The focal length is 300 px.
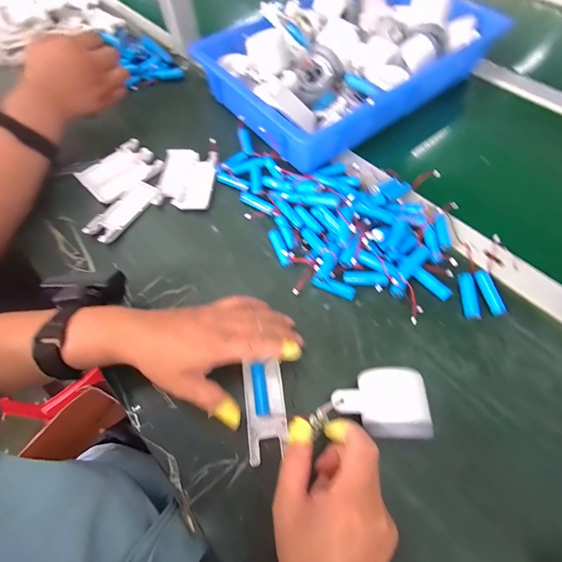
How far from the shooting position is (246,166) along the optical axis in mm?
435

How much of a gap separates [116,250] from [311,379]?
306mm

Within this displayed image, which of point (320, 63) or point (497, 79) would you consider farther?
point (497, 79)

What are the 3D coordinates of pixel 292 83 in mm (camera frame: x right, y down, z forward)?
(17, -289, 433)

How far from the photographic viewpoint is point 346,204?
0.379 metres

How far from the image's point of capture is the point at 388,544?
209 mm

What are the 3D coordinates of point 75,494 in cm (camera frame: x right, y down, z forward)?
(-15.6, 16.2, 22.5)

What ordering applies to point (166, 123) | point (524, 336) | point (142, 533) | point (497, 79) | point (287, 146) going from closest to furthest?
point (142, 533) < point (524, 336) < point (287, 146) < point (497, 79) < point (166, 123)

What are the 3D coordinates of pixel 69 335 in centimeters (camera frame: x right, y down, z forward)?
(-18.6, 4.8, 26.1)

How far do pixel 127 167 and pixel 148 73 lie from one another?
0.220 m

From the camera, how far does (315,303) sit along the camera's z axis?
35.3 centimetres

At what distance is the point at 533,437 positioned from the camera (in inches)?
11.11

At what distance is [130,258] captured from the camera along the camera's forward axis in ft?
1.302

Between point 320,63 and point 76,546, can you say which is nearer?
point 76,546

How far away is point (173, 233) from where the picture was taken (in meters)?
0.409

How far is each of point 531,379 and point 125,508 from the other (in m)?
0.400

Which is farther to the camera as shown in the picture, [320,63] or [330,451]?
[320,63]

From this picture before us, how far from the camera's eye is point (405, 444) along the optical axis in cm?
28.4

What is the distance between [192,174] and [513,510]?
1.717ft

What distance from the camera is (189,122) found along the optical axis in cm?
65.7

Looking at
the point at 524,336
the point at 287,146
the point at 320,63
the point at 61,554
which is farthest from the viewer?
the point at 320,63

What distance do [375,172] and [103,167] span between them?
1.339 feet

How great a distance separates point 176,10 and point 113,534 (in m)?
0.731
